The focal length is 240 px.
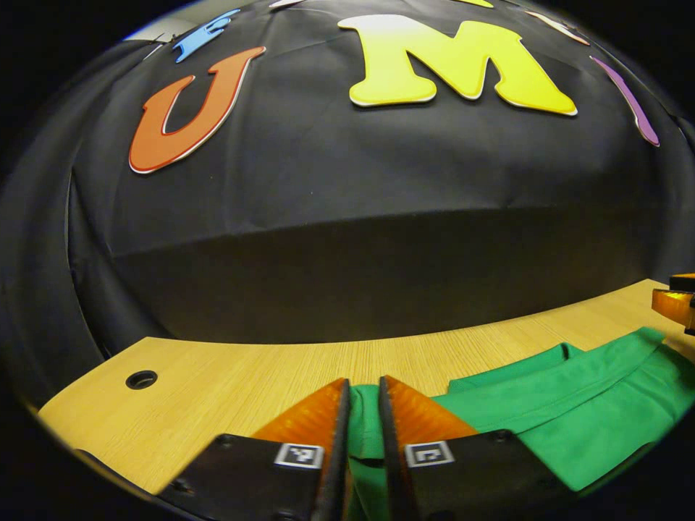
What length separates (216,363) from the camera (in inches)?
11.31

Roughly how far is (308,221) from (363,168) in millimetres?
97

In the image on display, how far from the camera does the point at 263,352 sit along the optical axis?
12.48 inches

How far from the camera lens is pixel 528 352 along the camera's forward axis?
19.8 cm

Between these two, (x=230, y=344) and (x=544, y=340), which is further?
(x=230, y=344)

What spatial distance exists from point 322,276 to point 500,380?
0.247m

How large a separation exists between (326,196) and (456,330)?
0.274m

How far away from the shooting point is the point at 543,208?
223 mm

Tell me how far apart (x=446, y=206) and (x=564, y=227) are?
198mm

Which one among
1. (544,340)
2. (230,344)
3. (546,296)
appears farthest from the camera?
(230,344)

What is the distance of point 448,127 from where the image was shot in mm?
229

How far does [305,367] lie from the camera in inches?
10.90

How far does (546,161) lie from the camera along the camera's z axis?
205mm

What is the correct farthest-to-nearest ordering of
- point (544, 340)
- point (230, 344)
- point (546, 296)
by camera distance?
point (230, 344)
point (546, 296)
point (544, 340)

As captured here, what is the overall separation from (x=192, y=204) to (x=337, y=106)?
24.7 centimetres

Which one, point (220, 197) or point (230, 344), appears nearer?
point (220, 197)

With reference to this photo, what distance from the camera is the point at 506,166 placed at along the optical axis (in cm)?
22.4

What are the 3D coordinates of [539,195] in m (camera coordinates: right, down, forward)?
(0.254, -0.102, 0.220)

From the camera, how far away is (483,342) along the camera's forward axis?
0.250 m

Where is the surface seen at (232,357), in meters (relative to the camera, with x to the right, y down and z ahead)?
(-0.185, 0.170, 0.305)

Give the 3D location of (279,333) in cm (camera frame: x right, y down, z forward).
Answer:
(-10.0, 11.8, 31.0)

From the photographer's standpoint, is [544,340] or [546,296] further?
[546,296]

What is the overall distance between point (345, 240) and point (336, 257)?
0.026 metres
